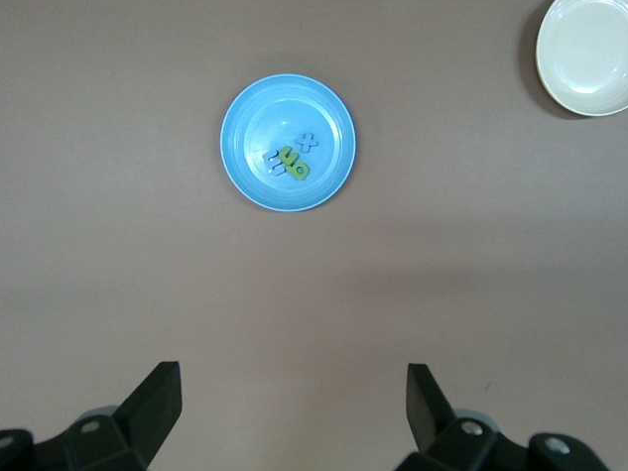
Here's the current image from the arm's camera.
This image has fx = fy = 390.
### What's the depth of the point at (100, 400) in this frame? Answer in centimetres.
63.1

### Estimate, in the real 3D scene, the distance from the point at (560, 457) to the point at (325, 173). Answer in centimetres.
52.3

### closest to cam between the point at (325, 173) and the point at (560, 457)?
point at (560, 457)

### From the point at (595, 414), how far is the point at (558, 307)? Answer in centimetres.
21.0

### Range to the point at (338, 330)? Answer in centimetres.
62.8

### Camera-to-point at (489, 96) range? Answer in centimetres.
59.2

